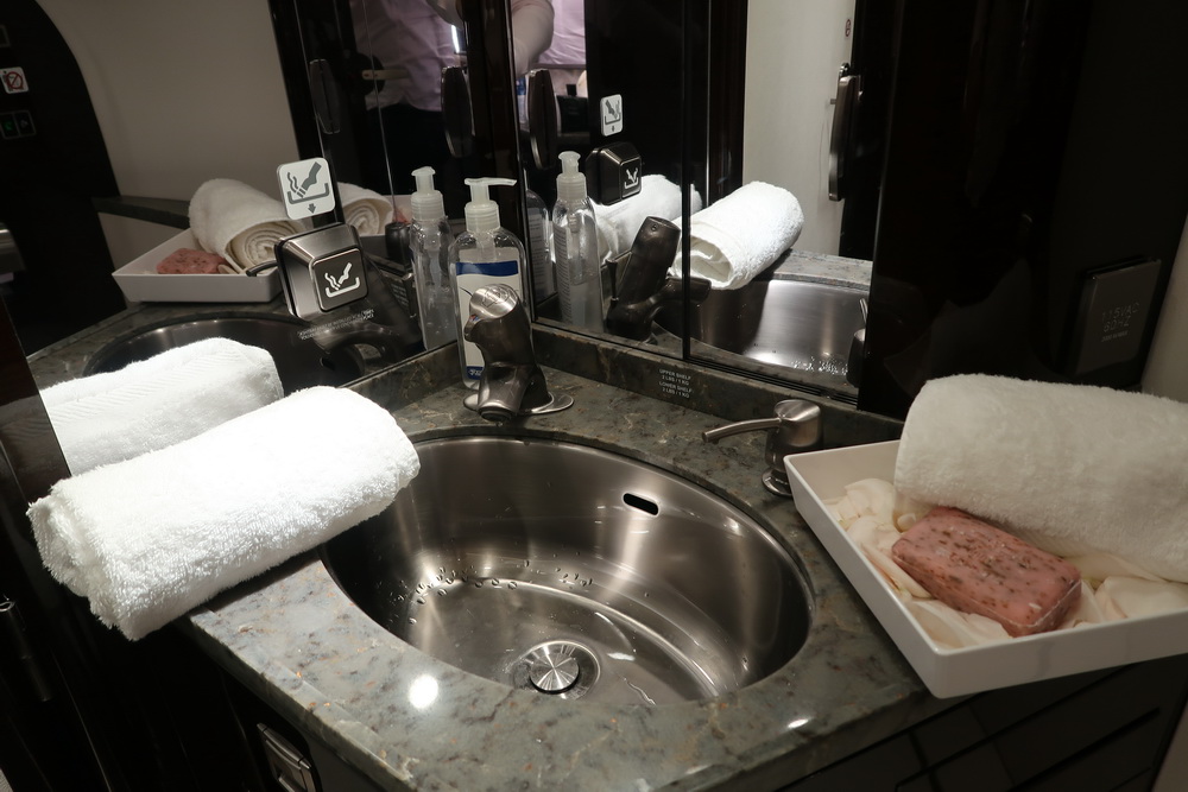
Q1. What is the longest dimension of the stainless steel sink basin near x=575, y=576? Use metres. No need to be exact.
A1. Probably 0.37 m.

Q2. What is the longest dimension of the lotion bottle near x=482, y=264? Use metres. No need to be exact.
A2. Probably 0.17 m.

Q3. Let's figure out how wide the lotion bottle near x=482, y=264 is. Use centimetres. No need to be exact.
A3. Approximately 6 cm.

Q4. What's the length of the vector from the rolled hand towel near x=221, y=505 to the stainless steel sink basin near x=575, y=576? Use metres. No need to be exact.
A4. It's about 0.30 m.

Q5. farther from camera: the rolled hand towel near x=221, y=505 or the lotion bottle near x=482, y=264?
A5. That's the lotion bottle.

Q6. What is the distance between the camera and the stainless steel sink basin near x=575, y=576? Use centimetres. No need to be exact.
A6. About 87 cm from the camera.

